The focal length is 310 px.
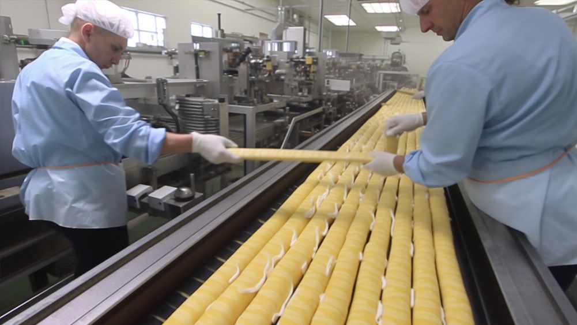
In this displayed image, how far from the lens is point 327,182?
132 cm

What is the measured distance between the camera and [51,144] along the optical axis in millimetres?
1103

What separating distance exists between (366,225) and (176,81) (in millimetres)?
1752

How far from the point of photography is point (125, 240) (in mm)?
1417

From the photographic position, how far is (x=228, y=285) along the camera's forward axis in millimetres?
736

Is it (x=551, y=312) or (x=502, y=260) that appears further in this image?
(x=502, y=260)

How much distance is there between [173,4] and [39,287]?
5771 millimetres

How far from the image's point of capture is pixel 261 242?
894mm

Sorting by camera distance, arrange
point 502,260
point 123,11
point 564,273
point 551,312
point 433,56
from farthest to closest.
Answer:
1. point 433,56
2. point 123,11
3. point 564,273
4. point 502,260
5. point 551,312

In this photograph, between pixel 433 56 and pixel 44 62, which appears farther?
pixel 433 56

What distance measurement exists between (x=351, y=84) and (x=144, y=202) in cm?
430

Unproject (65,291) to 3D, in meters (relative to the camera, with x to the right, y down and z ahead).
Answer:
(-0.46, 0.27, 0.64)

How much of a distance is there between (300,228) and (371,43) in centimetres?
1492

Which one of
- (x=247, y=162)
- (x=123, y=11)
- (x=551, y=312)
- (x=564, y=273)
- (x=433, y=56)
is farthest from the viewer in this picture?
(x=433, y=56)

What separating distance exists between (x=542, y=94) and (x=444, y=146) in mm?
257

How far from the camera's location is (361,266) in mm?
820

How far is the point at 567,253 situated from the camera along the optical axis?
2.88 ft

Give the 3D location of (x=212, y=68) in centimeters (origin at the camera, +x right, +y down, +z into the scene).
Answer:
(-59, -73, 240)

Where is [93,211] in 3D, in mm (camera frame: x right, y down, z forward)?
(-768, 193, 1204)

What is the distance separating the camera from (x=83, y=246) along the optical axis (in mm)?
1280

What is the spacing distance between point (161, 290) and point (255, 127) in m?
1.93

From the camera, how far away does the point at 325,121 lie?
13.9 ft
